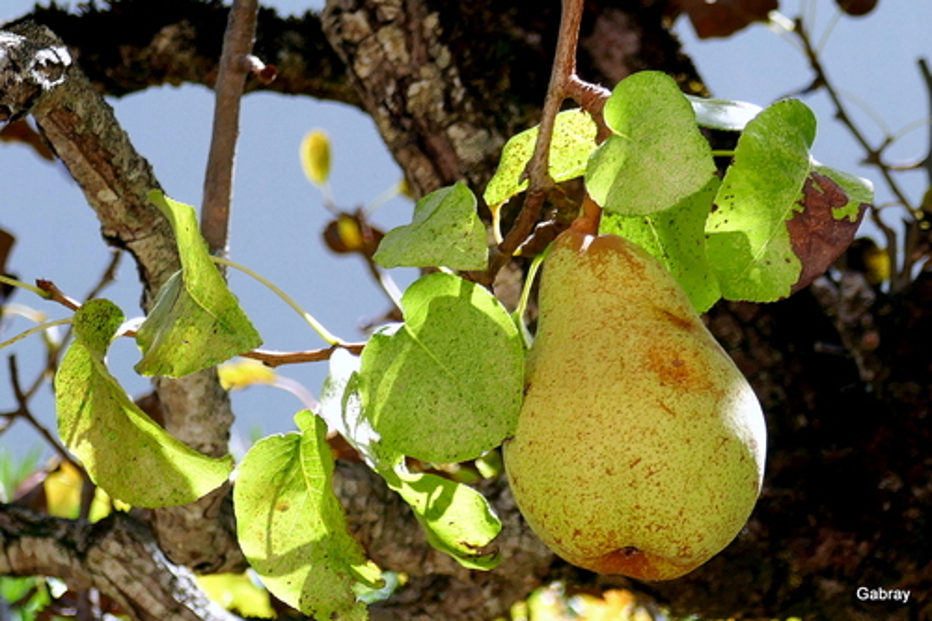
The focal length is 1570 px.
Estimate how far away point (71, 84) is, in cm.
56.3
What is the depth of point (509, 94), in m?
0.76
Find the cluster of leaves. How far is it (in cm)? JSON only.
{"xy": [690, 187], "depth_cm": 43.9}
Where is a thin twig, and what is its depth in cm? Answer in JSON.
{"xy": [256, 353], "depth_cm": 50.9}
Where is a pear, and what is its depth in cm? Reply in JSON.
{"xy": [632, 420], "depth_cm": 44.1}
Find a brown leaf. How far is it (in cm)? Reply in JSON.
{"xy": [821, 228], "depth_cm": 47.7}
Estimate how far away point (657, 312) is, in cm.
48.5
